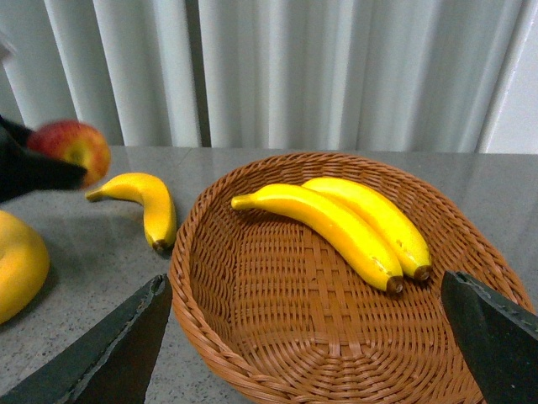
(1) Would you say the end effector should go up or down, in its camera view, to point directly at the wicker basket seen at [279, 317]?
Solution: down
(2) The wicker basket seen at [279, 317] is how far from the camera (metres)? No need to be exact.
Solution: 0.27 meters
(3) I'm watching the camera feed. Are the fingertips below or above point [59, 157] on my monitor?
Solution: below
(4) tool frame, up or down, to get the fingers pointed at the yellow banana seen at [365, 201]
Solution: down
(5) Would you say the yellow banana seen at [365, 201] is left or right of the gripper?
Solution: right
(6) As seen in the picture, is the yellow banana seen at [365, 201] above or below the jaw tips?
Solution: above
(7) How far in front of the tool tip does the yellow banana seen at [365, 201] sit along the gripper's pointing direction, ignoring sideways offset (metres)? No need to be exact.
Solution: 0.24 meters
